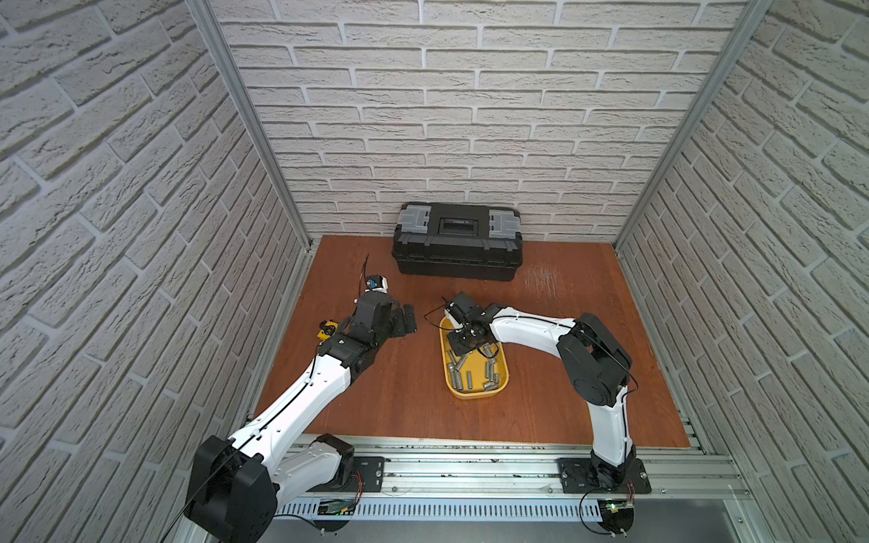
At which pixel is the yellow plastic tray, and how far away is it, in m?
(470, 374), 0.905 m
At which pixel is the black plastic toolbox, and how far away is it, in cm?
(436, 240), 100.5 cm
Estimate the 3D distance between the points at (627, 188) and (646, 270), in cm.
28.3
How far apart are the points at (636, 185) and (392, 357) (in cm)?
95.8
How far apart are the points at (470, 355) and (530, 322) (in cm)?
35.3
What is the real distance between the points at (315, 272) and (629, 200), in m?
1.117
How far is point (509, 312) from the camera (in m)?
0.683
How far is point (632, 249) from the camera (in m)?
1.205
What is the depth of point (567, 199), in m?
1.127
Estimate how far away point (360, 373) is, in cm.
59.3
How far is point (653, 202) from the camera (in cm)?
108.3
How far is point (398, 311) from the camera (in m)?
0.728
